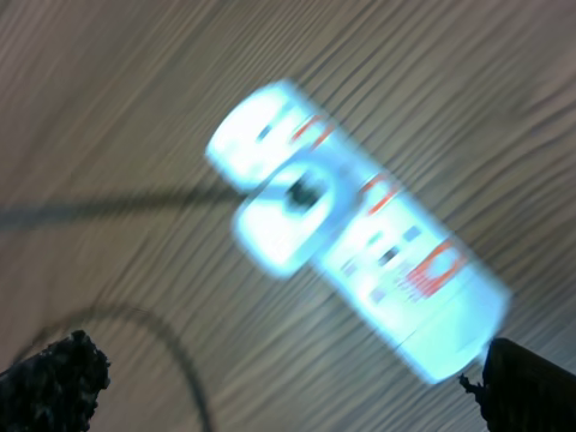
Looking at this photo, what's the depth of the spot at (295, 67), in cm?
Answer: 27.0 cm
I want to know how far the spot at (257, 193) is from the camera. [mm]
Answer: 219 mm
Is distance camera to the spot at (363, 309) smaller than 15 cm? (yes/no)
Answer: no
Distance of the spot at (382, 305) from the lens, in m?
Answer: 0.229 m
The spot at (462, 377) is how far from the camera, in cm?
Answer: 23.5 cm
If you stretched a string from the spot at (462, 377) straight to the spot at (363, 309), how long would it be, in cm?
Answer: 7.5 cm
